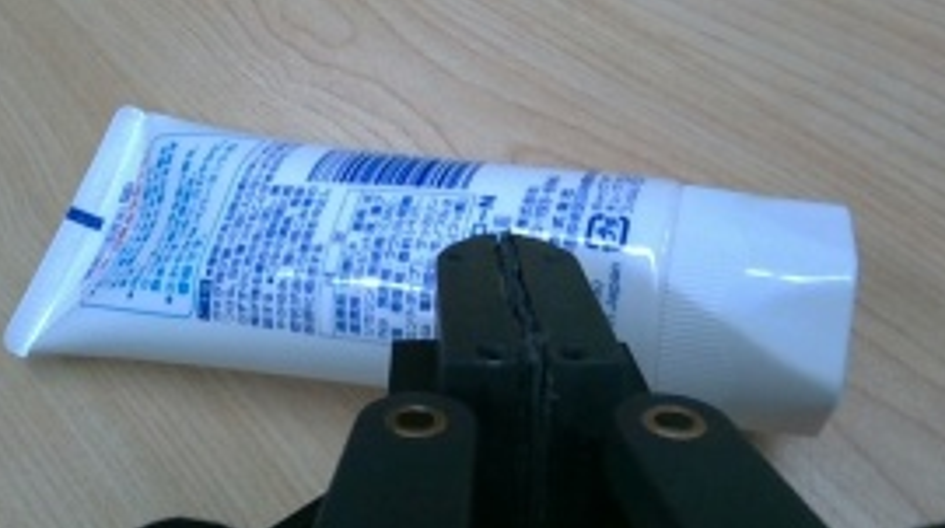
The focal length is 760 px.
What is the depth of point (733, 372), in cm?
11.1
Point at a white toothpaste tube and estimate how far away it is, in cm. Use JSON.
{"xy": [243, 250], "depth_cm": 13.9}
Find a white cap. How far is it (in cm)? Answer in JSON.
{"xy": [761, 264], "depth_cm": 10.7}
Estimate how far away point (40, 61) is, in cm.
20.3
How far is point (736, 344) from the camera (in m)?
0.109
